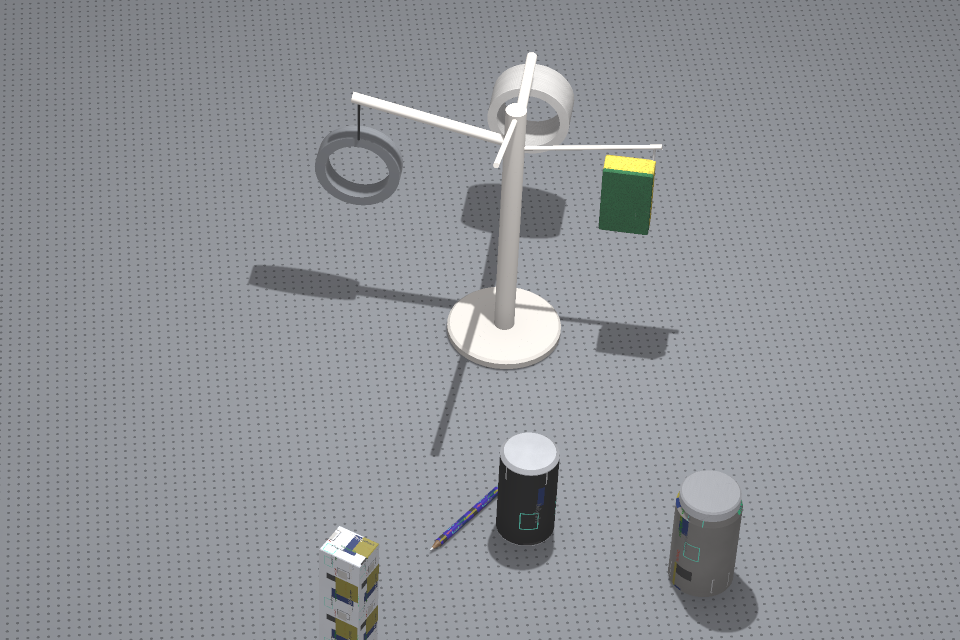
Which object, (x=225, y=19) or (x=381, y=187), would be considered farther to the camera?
(x=225, y=19)

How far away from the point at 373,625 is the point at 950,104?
124.7 centimetres

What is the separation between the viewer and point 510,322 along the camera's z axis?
3.609 m

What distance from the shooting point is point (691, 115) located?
155.55 inches

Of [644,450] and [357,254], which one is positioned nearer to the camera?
[644,450]

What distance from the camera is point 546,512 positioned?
3.344 meters

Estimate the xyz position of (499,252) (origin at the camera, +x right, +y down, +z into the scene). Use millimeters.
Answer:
(23, -79, 3538)

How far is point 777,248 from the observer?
12.345ft

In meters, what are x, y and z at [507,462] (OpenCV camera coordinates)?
(0.030, 0.156, 3.301)

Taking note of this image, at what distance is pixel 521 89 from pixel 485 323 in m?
0.310

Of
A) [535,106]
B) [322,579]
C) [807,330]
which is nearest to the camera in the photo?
[322,579]

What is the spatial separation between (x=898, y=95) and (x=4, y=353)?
1246 mm

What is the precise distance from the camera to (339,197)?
3.528m

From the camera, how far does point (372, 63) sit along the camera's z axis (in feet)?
13.148

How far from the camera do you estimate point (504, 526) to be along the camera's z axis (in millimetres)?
3363

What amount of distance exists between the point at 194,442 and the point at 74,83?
2.259 ft

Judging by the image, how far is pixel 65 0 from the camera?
13.401 ft
